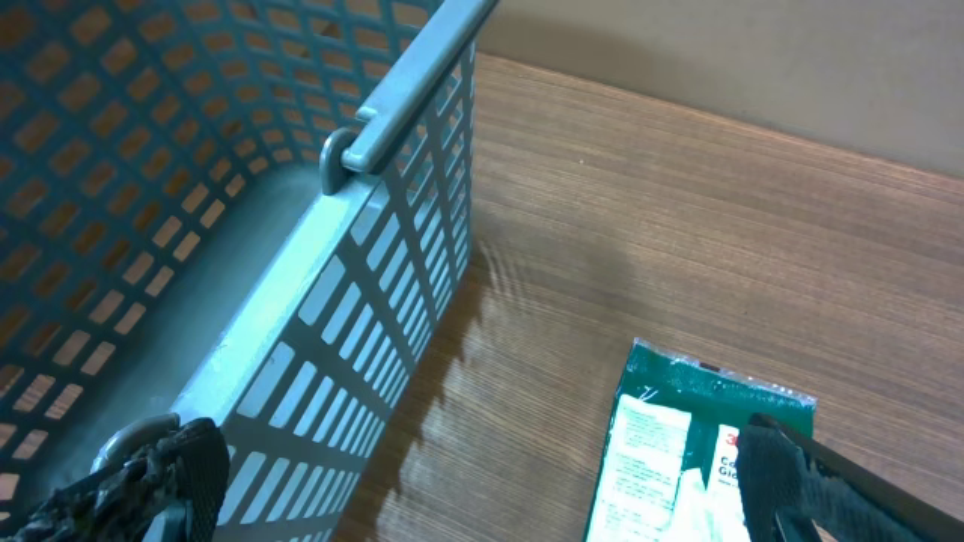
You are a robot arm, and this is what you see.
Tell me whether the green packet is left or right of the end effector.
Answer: right
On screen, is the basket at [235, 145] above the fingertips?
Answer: yes
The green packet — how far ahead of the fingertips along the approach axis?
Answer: ~21.0 cm
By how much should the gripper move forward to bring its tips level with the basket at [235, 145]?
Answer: ~37.2 cm
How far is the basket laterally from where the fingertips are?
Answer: 22.4 cm to the left
